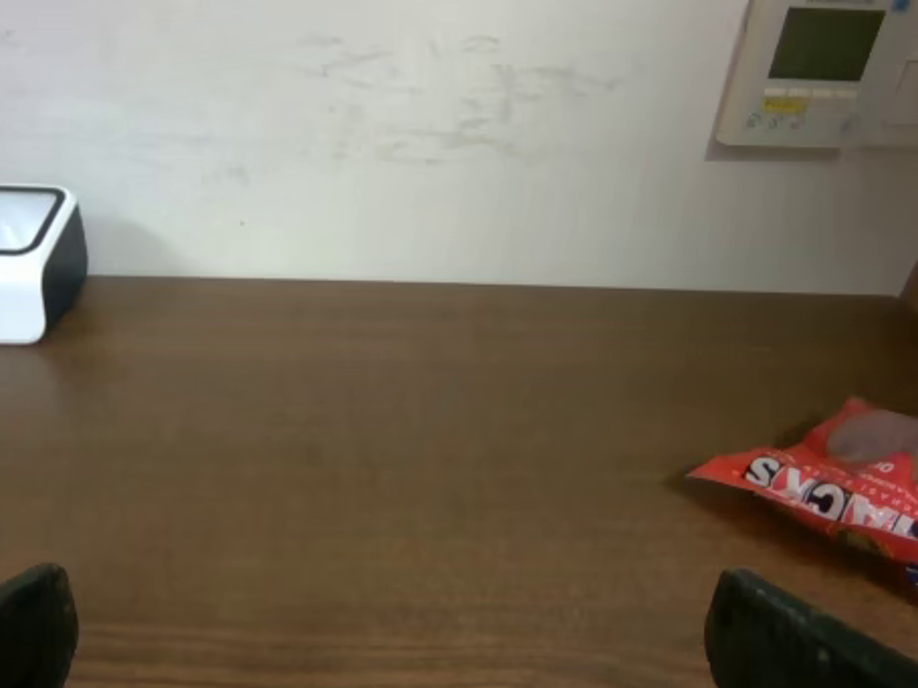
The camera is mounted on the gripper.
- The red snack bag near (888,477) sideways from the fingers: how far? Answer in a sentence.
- The horizontal offset in the image from the tool tip to the red snack bag near (888,477) is 25.0cm to the right.
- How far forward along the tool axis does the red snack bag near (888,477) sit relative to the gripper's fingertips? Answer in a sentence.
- The gripper's remaining advance to be level with the red snack bag near (888,477) is 20.2cm.
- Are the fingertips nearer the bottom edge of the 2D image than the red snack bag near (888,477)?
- Yes.
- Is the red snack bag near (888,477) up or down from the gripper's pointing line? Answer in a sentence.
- For pointing at the red snack bag near (888,477), the required vertical shift in gripper coordinates is down.
